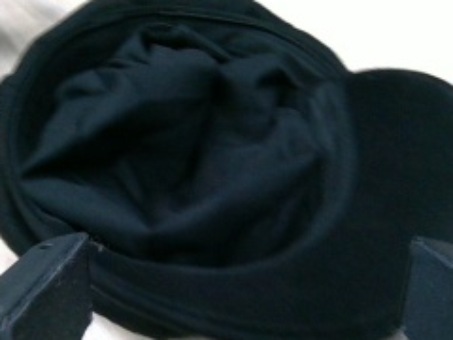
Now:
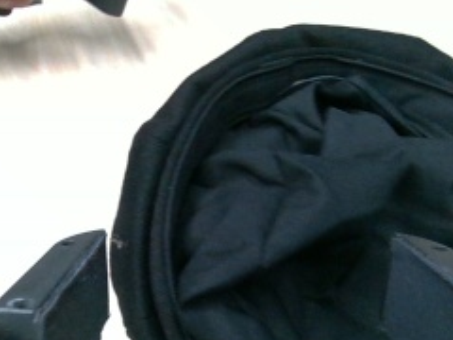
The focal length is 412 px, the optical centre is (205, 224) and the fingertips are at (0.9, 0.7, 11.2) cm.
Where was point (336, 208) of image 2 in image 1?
[139, 92]
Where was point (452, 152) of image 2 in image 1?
[253, 61]
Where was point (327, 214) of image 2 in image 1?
[131, 96]
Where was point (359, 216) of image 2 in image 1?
[165, 100]
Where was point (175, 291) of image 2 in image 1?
[18, 170]
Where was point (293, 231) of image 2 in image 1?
[105, 110]
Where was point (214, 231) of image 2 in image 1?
[50, 128]
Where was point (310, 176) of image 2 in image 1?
[118, 75]
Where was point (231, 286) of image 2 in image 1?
[59, 157]
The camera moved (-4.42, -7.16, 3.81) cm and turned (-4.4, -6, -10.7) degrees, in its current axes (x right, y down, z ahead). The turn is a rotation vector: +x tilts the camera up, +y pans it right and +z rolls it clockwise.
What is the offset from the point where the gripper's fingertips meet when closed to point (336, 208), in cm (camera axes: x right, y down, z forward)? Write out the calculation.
Same point in image 1: (139, 92)
Lens distortion: small
Without the rotation = (139, 92) rotated by (4.4, 6, 10.7) degrees = (210, 51)
Parallax in y = 51 - 208 = -157 px
Pixels from centre = 51 - 224 = -173 px
Depth = (focal length * move down - pixels from centre * move ahead) / parallax = (412 * (-7.16) - (-173) * 3.81) / (-157) = (-2949.92 - (-659.13)) / (-157) = -2290.79 / (-157) = 14.6 cm
Right of the camera = (x - centre x) * depth / focal length = (336 - 205) * 14.6 / 412 = 4.6 cm
Down from the camera = (y - centre y) * depth / focal length = (208 - 224) * 14.6 / 412 = -0.6 cm
Offset = (right, down, depth) - fingertips = (4.6, -0.6, 14.6) - (0.9, 0.7, 11.2) = (3.7, -1.3, 3.4) cm
Between the fingers? no
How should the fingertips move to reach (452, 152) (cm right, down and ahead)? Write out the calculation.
Same point in image 1: (253, 61)
Lens distortion: small
Without the rotation = (253, 61) rotated by (4.4, 6, 10.7) degrees = (334, 36)
Parallax in x = 334 - 452 = -118 px
Pixels from centre = 334 - 205 = 129 px
Depth = (focal length * move right - pixels from centre * move ahead) / parallax = (412 * (-4.42) - 129 * 3.81) / (-118) = (-1821.04 - 491.49) / (-118) = -2312.53 / (-118) = 19.6 cm
Right of the camera: about 11.9 cm
Down from the camera: about -3.5 cm
Offset = (right, down, depth) - fingertips = (11.9, -3.5, 19.6) - (0.9, 0.7, 11.2) = (11.0, -4.2, 8.4) cm
Between the fingers? no
